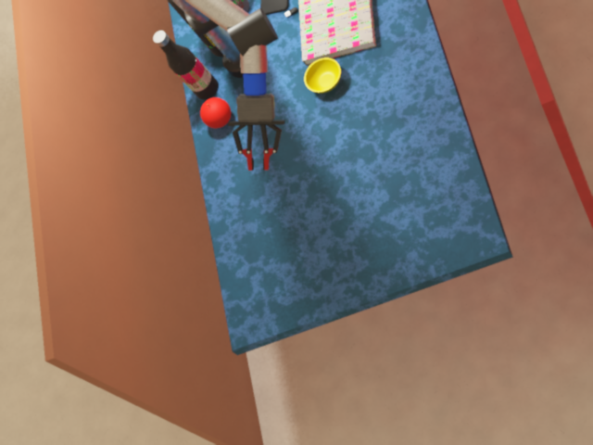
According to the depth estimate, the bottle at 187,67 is 8.1ft from the camera.
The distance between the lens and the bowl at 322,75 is 8.1ft.
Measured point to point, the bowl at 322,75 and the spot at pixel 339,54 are 0.2ft apart.
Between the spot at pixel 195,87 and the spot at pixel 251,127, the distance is 1.8ft.
